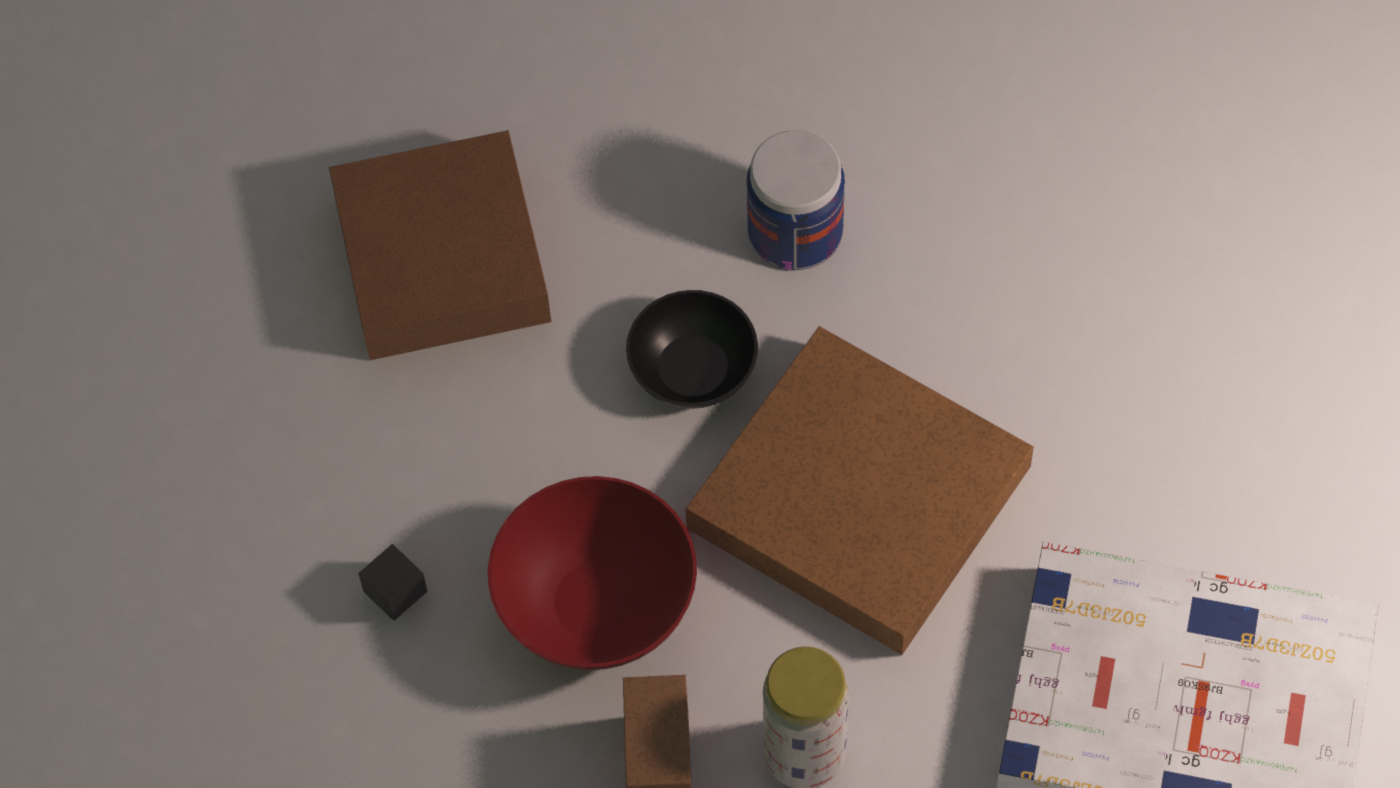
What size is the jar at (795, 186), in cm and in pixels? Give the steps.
Actual size ≈ 12.4 cm
Edges: (795, 130), (795, 269)
Size in pixels = 269 - 130 = 139 px
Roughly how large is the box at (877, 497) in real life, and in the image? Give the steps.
Actual size ≈ 21.7 cm
Edges: (749, 422), (971, 553)
Size in pixels = √((971 - 749)² + (553 - 422)²) = 258 px
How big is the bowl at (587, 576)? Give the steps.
Actual size ≈ 16.5 cm
Edges: (521, 643), (663, 501)
Size in pixels = √((663 - 521)² + (643 - 501)²) = 201 px
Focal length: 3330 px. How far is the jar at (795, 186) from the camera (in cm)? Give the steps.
Depth = focal length · actual size / size in pixels = 3330 · 12.4 / 139 = 297.1 cm
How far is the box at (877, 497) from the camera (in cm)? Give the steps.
Depth = focal length · actual size / size in pixels = 3330 · 21.7 / 258 = 280.1 cm
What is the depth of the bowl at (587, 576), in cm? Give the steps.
Depth = focal length · actual size / size in pixels = 3330 · 16.5 / 201 = 273.4 cm
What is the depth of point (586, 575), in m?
2.757
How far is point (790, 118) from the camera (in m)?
2.964
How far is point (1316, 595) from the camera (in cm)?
268.0
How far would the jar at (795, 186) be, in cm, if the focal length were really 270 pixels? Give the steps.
Depth = focal length · actual size / size in pixels = 270 · 12.4 / 139 = 24.1 cm
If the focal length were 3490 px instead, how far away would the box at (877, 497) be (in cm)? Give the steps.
Depth = focal length · actual size / size in pixels = 3490 · 21.7 / 258 = 293.5 cm
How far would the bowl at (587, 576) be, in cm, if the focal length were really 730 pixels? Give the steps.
Depth = focal length · actual size / size in pixels = 730 · 16.5 / 201 = 59.9 cm
